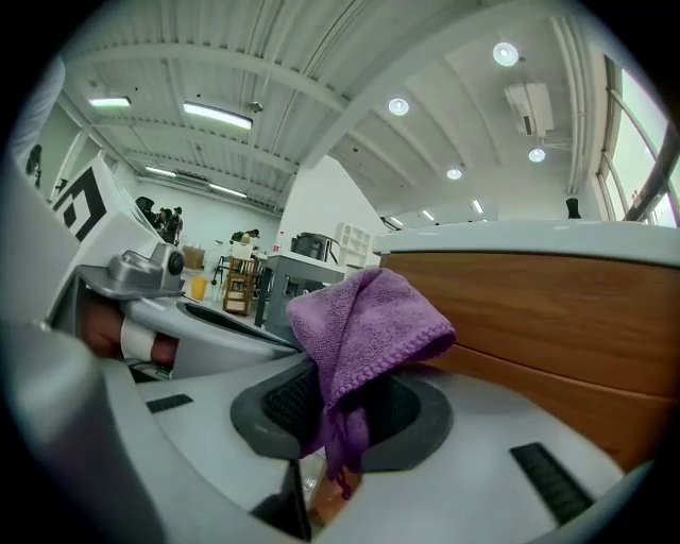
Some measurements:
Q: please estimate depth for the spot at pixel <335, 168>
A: 3.74 m
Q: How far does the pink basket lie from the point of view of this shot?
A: I can't spot any pink basket.
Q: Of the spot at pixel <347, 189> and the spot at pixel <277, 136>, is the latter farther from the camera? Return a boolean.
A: False
